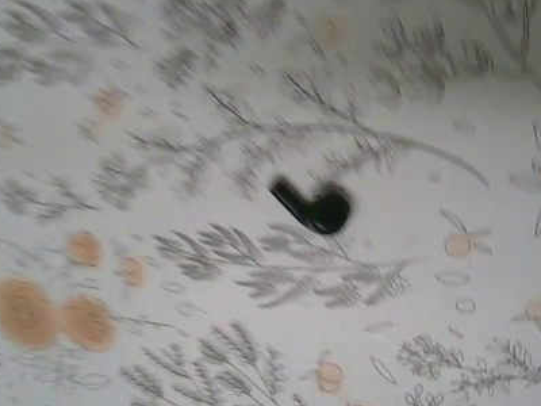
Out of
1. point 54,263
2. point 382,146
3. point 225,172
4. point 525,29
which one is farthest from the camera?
point 54,263

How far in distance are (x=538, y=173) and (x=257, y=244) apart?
0.10m

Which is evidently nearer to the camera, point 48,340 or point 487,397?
point 487,397

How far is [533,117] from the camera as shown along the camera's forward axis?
0.17 m

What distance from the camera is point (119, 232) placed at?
0.778 feet

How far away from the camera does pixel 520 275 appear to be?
0.18 m

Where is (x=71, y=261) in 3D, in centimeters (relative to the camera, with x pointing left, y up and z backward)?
(9.6, -2.8, -25.0)

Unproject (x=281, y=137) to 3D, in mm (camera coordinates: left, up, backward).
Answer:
(-4, 25, -204)

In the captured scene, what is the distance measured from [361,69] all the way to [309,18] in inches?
1.05

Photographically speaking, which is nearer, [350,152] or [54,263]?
[350,152]

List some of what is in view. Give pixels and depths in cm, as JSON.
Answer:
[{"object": "bud", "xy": [311, 205], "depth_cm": 20.4}]

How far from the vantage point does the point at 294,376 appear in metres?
0.22

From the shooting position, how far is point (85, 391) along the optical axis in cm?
26.4

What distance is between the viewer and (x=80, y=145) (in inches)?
9.26

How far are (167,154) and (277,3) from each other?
7.4 cm

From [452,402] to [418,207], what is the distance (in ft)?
0.25

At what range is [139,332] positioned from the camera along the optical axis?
0.801 feet

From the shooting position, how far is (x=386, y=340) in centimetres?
20.5
